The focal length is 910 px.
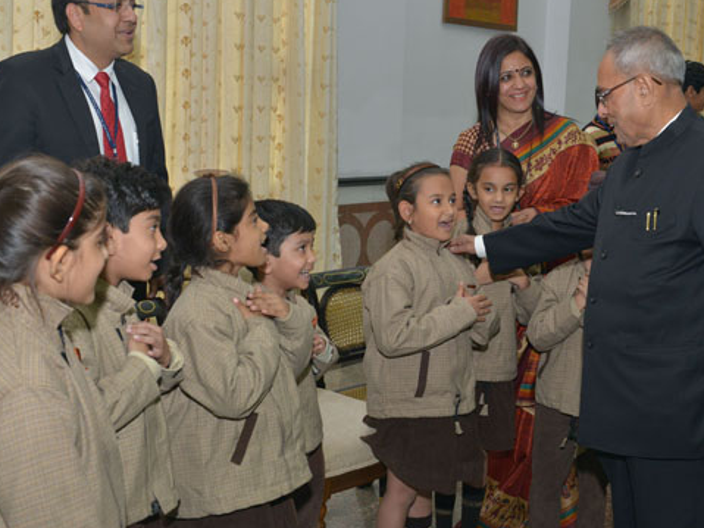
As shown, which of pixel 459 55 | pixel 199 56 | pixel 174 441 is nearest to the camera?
pixel 174 441

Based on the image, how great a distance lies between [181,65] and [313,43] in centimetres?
80

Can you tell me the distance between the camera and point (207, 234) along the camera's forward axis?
213cm

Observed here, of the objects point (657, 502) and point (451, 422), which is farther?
point (451, 422)

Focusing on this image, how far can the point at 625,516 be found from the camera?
2.24 meters

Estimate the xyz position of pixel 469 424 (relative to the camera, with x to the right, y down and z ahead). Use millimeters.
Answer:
(343, 468, 2670)

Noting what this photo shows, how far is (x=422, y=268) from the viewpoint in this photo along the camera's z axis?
2.63m

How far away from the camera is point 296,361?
2.24 m

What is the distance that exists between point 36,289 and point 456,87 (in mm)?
4614

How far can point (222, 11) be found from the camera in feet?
14.6

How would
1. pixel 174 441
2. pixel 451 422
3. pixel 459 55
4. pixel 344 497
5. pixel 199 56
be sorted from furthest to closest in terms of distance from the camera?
pixel 459 55, pixel 199 56, pixel 344 497, pixel 451 422, pixel 174 441

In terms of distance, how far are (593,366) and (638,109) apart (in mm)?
609

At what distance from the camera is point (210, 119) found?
174 inches

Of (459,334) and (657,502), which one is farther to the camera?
(459,334)

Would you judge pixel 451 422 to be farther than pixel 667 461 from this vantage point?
Yes

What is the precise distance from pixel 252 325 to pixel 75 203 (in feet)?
2.47

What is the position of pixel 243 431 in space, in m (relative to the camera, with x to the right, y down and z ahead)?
(-0.25, 0.38, 2.07)

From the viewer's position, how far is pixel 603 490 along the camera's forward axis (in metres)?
2.86

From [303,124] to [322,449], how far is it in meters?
2.52

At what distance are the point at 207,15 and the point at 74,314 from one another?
2861mm

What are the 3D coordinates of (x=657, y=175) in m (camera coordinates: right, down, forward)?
(0.70, -0.20, 2.09)

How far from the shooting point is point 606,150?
11.2 feet

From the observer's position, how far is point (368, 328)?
2.65 m
